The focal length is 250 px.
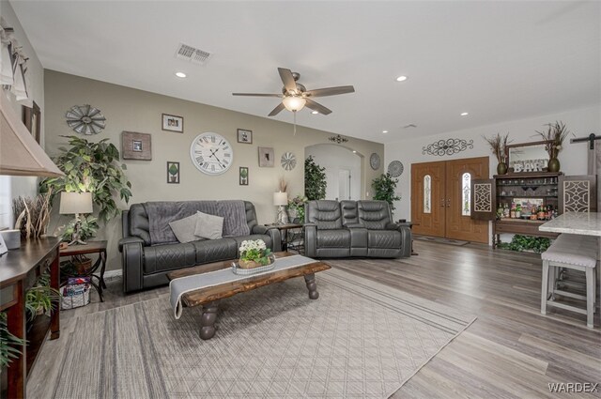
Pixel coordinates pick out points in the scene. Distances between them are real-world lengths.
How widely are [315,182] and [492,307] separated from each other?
4246 millimetres

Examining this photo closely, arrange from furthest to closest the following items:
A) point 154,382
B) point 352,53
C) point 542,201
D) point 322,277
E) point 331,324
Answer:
point 542,201
point 322,277
point 352,53
point 331,324
point 154,382

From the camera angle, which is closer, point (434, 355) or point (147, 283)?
point (434, 355)

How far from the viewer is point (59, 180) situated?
2738mm

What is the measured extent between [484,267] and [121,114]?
19.4 ft

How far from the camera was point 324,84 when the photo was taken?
338cm

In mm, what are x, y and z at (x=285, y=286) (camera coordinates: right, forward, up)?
(-191, 3051, -1077)

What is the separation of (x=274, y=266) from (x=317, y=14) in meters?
2.33

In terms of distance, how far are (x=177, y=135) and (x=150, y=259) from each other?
210 centimetres

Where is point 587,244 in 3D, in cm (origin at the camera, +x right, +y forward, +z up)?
(296, 256, -47)

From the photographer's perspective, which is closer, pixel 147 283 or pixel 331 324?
pixel 331 324

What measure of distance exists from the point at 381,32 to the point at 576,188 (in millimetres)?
4667

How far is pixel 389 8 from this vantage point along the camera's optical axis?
2.00 m

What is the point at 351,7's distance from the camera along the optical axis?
198 centimetres

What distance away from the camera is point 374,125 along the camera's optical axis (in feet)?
18.2

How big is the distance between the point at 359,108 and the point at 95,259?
4.67 m

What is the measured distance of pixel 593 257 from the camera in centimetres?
208

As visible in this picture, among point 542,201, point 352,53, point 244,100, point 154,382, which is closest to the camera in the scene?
point 154,382

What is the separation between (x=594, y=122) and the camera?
4383 millimetres

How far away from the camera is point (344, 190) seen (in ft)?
27.2

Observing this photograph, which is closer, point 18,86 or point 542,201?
point 18,86

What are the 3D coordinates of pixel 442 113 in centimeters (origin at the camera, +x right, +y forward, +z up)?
(268, 466, 163)

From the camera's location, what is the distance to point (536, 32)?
7.57ft
